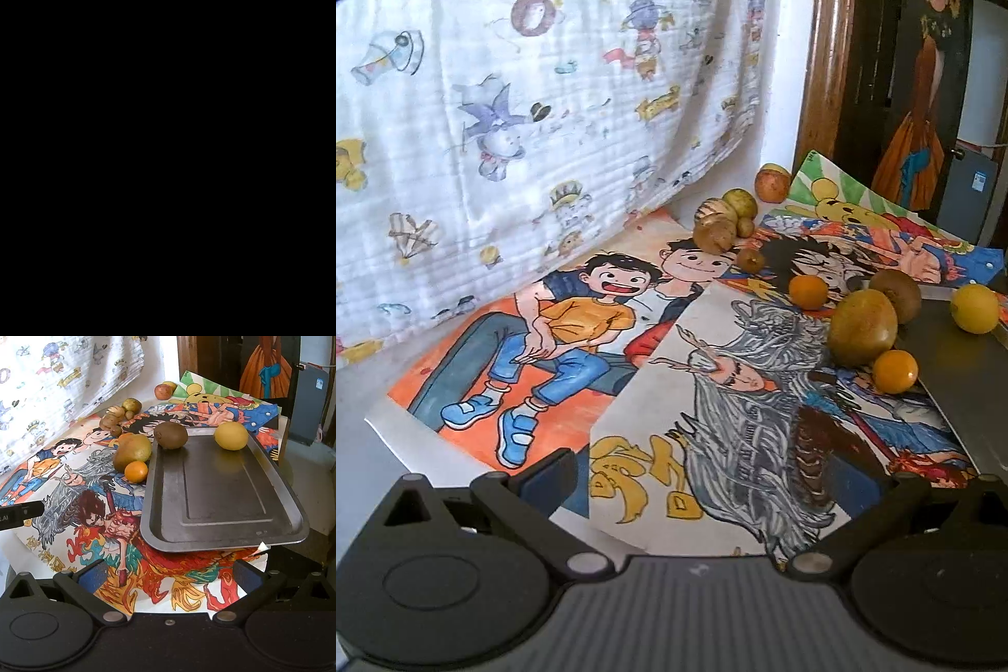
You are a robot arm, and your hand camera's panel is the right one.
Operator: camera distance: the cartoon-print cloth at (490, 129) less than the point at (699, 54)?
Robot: Yes.
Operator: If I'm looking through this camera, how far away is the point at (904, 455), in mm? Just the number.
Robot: 203
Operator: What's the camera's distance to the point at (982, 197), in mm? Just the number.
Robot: 1392
